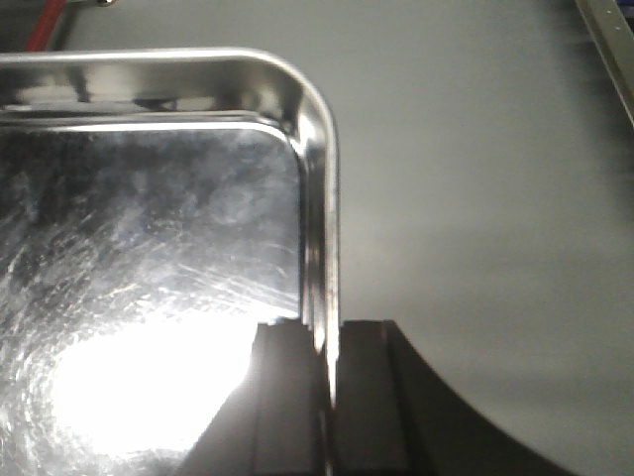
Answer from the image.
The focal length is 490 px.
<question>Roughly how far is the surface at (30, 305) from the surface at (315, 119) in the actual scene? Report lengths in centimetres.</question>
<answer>13</answer>
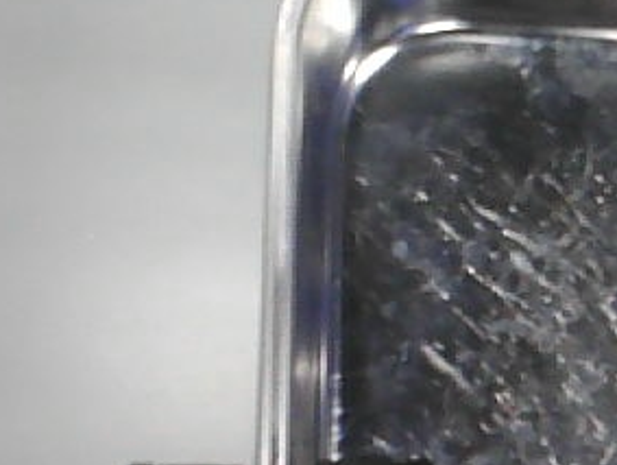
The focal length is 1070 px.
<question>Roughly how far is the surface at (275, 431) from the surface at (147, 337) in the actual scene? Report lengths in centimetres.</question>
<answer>114</answer>
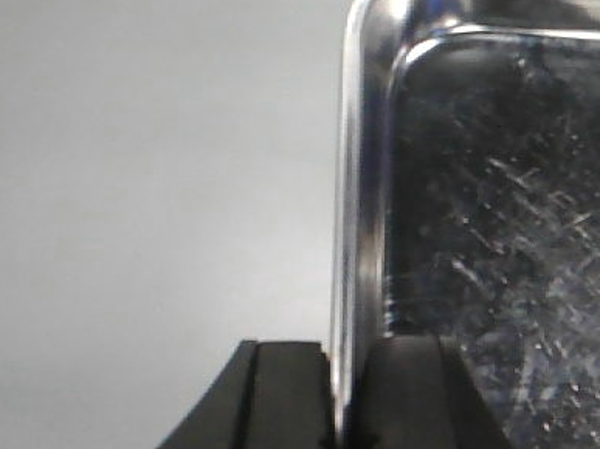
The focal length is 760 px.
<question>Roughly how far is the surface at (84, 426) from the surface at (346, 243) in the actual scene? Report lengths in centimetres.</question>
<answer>106</answer>
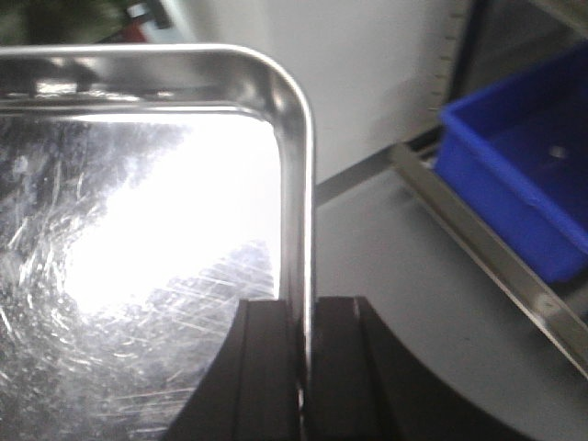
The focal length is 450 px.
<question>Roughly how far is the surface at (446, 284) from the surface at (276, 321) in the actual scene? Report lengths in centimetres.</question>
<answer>108</answer>
